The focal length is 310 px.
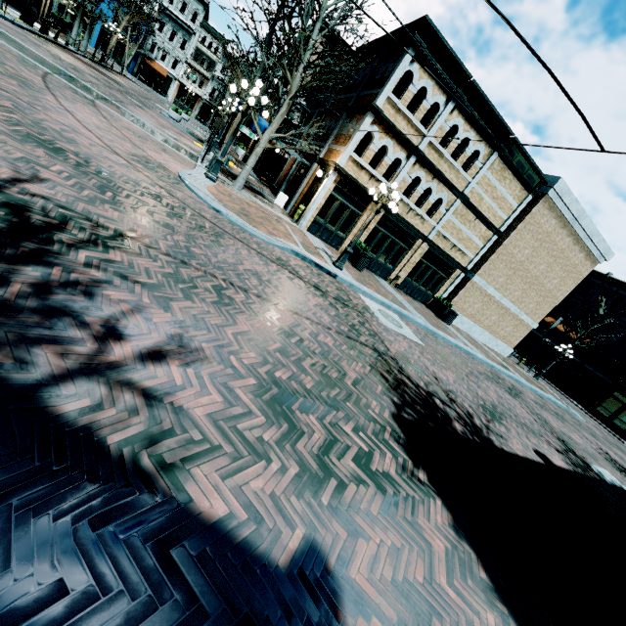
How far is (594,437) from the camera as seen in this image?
17.6 metres

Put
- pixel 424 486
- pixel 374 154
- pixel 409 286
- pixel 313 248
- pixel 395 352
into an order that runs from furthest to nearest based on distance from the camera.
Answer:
pixel 409 286 → pixel 374 154 → pixel 313 248 → pixel 395 352 → pixel 424 486

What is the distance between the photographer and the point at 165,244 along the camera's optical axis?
506cm

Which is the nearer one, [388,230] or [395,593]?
[395,593]

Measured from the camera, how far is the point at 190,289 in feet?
14.1

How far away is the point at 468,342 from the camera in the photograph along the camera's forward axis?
1791 centimetres

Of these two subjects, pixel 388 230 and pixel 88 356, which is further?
pixel 388 230

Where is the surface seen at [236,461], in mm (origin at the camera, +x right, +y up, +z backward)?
(-607, -1171, -2473)

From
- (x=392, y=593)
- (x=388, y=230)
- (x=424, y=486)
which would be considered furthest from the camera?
(x=388, y=230)

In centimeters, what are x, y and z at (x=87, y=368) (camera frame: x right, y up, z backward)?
(-171, -42, -238)

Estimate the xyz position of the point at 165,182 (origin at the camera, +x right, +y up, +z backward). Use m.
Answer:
(-3.88, 3.44, -8.24)

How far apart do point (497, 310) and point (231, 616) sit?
25573 mm

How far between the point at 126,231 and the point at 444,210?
16996 mm

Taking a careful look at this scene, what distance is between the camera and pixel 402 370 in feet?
22.7

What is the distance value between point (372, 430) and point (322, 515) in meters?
1.68

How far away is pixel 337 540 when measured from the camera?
2.42 metres

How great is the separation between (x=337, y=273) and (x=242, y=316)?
721 centimetres

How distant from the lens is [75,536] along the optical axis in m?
1.56

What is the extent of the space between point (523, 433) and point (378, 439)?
23.4 feet

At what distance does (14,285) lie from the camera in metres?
2.61

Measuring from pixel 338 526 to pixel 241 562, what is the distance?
925 millimetres

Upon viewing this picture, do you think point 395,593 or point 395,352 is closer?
point 395,593

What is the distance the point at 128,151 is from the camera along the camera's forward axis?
858 centimetres
